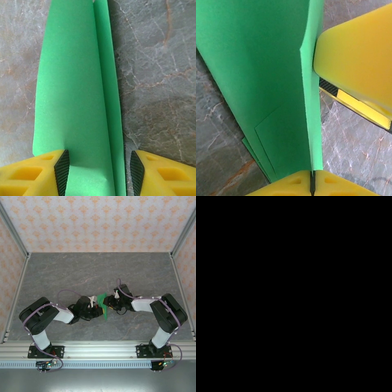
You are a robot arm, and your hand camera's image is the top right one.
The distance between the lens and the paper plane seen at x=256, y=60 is 8.0cm.
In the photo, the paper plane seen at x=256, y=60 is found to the left of the gripper.
